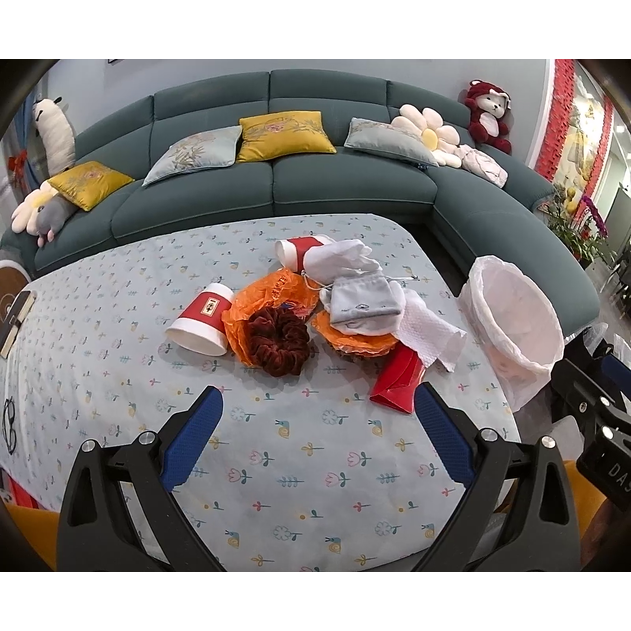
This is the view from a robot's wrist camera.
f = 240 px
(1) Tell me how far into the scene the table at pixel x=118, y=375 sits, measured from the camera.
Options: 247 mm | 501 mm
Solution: 247 mm
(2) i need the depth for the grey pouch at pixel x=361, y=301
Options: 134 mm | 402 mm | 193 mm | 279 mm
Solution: 279 mm
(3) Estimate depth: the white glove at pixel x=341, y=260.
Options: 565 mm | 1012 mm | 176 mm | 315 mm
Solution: 315 mm
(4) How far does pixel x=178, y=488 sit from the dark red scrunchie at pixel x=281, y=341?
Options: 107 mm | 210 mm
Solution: 210 mm
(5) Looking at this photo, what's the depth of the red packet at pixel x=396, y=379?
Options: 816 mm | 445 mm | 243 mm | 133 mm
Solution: 243 mm
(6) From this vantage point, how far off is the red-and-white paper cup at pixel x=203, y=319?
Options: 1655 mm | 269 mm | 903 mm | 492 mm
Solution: 269 mm
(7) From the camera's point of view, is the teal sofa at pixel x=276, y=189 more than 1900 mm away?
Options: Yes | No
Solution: No
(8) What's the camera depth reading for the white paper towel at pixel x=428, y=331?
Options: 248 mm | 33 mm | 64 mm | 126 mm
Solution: 248 mm
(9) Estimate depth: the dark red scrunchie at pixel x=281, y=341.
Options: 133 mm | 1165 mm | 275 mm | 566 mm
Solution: 275 mm
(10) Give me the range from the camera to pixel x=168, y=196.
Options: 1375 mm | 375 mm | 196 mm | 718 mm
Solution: 718 mm
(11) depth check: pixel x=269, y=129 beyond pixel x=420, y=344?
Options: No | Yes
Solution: Yes
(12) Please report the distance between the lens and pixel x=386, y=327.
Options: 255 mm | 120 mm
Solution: 255 mm
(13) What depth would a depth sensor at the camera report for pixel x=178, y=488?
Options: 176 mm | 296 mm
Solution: 176 mm
